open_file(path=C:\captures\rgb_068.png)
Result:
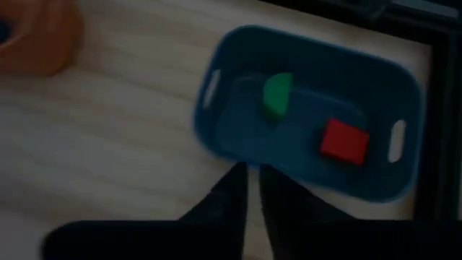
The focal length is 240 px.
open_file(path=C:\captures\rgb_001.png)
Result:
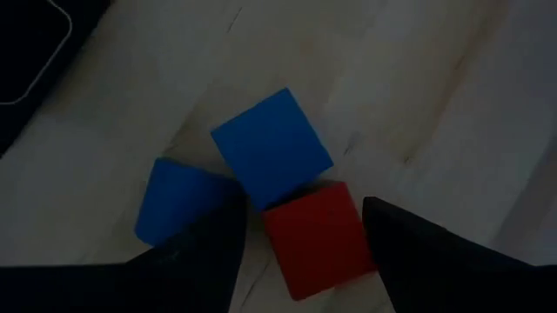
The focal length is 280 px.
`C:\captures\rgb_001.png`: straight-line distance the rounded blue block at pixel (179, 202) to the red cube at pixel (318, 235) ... 5.3 centimeters
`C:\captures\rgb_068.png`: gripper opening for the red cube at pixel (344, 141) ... 3.9 centimeters
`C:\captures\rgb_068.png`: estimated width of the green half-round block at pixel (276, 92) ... 2.2 centimeters
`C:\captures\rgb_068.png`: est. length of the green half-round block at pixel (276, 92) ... 3.8 centimeters
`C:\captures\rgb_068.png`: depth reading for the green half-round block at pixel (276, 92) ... 19.9 centimeters
